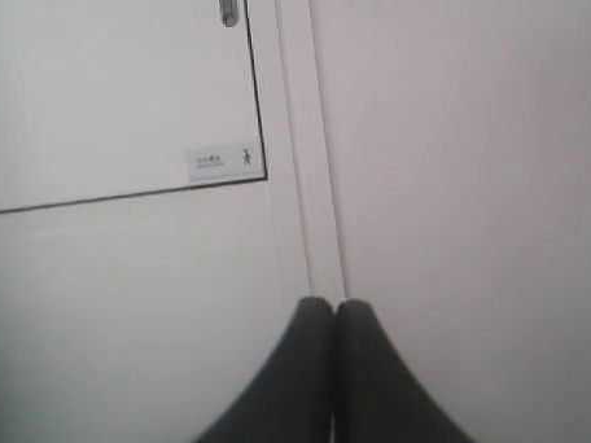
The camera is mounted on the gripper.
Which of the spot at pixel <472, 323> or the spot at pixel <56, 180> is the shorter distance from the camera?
the spot at pixel <472, 323>
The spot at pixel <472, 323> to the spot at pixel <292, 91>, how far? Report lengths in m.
approx. 0.54 metres
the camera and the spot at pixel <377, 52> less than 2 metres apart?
yep
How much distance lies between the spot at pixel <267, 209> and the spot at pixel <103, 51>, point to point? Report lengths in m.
approx. 0.47 metres
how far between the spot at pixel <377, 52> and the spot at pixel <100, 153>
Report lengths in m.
approx. 0.60 metres
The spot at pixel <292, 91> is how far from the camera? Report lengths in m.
approx. 1.20 metres
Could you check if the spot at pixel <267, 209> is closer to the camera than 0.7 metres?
nope
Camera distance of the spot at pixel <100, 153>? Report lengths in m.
approx. 1.32 metres
